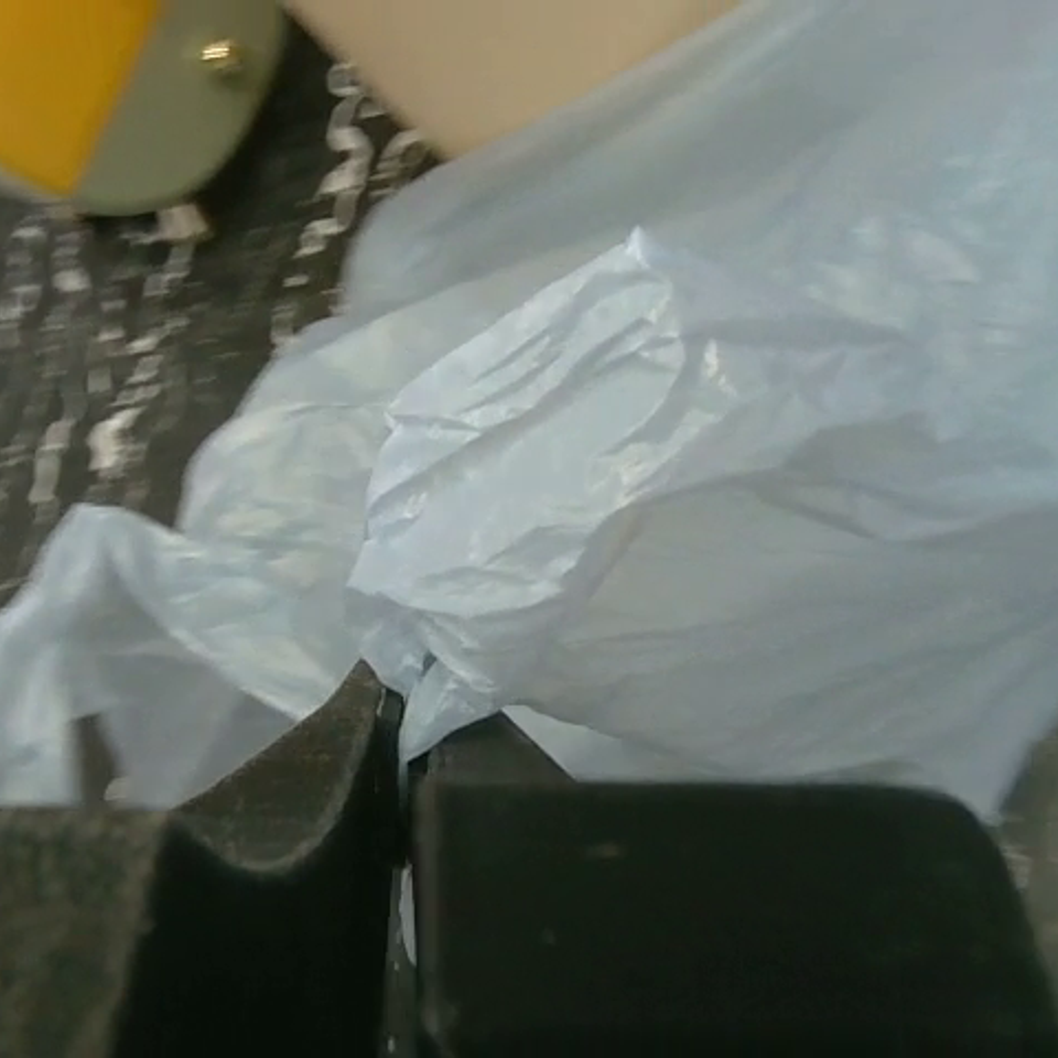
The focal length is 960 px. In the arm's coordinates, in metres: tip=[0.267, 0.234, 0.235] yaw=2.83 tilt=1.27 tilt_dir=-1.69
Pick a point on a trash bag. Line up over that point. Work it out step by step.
Trash bag: pixel (904, 258)
Going straight down, the gripper lands at: (777, 773)
Offset right in the picture ≈ 0.071 m
Offset up in the picture ≈ 0.147 m
Picture right, in the arm's axes = (cos(yaw), sin(yaw)) = (cos(2.83), sin(2.83)) = (-0.952, 0.307)
Picture up, in the arm's axes = (-sin(yaw), cos(yaw)) = (-0.307, -0.952)
Move = offset right × picture right + offset up × picture up = 0.071 × (-0.952, 0.307) + 0.147 × (-0.307, -0.952) = (-0.113, -0.118) m
New position = tip + move = (0.267, 0.234) + (-0.113, -0.118) = (0.154, 0.116) m
Distance to move = √((-0.113)² + (-0.118)²) = 0.163 m
Lined up to begin with (within 0.02 m)? 0.163 ≥ 0.02, so no
